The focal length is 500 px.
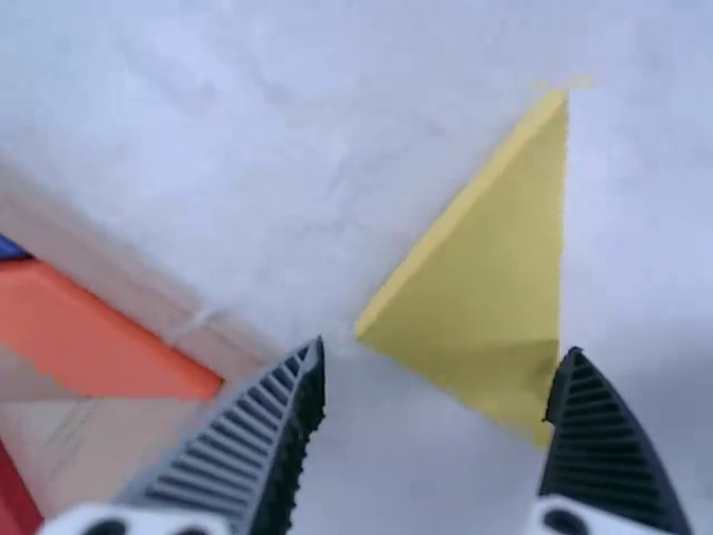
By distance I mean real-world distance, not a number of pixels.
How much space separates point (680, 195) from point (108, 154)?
12.5 centimetres

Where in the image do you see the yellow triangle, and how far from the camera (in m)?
(490, 290), 0.117 m

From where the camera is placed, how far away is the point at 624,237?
115 millimetres

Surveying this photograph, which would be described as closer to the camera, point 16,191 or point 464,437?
point 16,191

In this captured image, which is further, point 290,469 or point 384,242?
point 384,242

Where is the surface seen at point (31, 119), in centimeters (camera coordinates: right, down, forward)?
(-6.9, -3.2, 10.7)

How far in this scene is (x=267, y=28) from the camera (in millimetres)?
98

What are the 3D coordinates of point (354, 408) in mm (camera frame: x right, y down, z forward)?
(-1, 39, 139)

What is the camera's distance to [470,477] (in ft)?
0.490

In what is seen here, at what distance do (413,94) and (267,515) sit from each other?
8.2 cm

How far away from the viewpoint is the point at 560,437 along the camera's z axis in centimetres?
9.0

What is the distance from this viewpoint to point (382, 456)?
0.147 metres

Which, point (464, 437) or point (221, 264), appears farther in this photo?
point (464, 437)

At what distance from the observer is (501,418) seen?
13.9cm

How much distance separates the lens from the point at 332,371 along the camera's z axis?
13.4cm

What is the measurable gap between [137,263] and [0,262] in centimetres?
2.9

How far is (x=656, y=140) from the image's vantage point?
0.105 metres

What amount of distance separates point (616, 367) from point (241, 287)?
9.8cm
